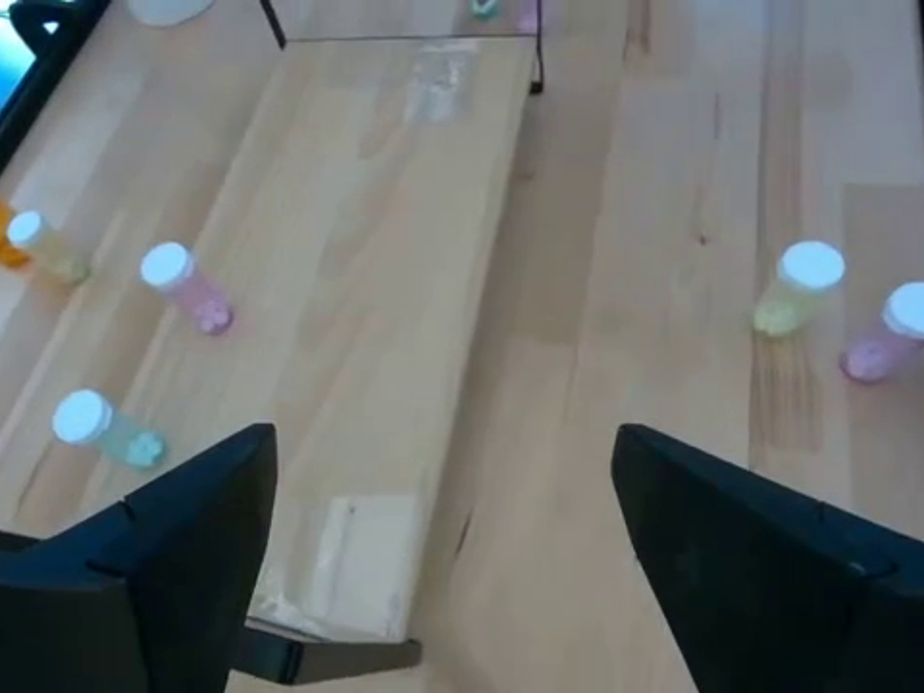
If pixel rows were numbered from the bottom of the photo upward, which of the white cap at pixel (921,307) or the small white-capped bottle at pixel (91,426) would sit on a lower-numbered row?
Answer: the small white-capped bottle
Which is nearer the right edge of the frame, the small white-capped bottle at pixel (91,426) or the white cap at pixel (921,307)?
Answer: the white cap
Would the small white-capped bottle at pixel (91,426) have a smaller row number than the white cap at pixel (921,307) in an image array where row 0 is the top?
Answer: no
Pushing the small white-capped bottle at pixel (91,426) away from the white cap at pixel (921,307): left or right, camera view?
Answer: left
